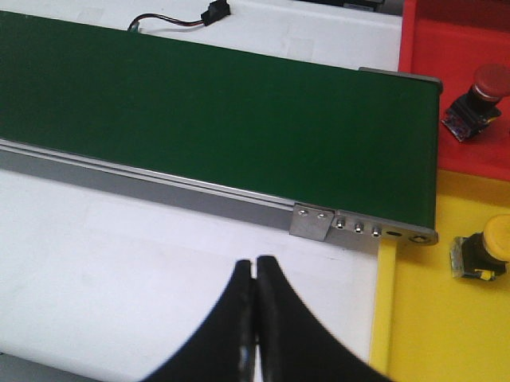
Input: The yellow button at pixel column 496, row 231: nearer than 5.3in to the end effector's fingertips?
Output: Nope
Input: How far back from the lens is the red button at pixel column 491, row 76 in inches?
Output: Roughly 14.2in
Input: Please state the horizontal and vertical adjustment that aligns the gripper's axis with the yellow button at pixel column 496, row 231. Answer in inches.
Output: Right by 7.1in / down by 2.6in
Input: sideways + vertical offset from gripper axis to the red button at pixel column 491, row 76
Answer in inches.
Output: Right by 8.6in / up by 1.4in
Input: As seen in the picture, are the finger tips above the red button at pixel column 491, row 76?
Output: Nope
